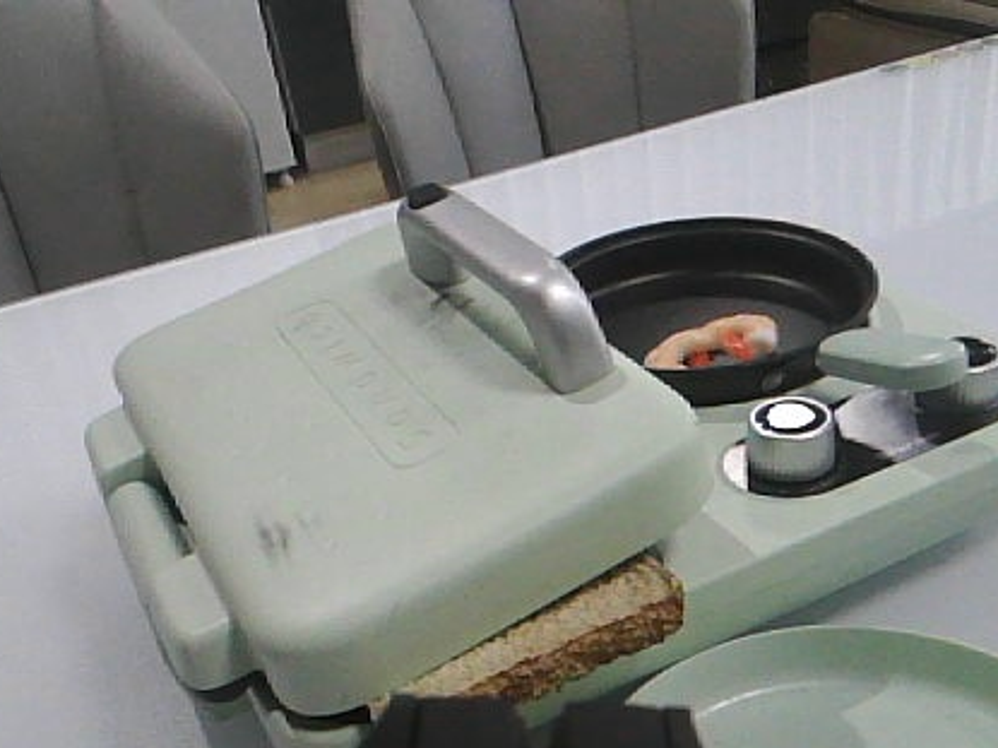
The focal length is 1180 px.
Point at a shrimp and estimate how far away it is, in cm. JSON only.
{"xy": [746, 335], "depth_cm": 53.5}
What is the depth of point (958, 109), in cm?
95.5
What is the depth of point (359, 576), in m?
0.362
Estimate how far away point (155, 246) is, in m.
1.259
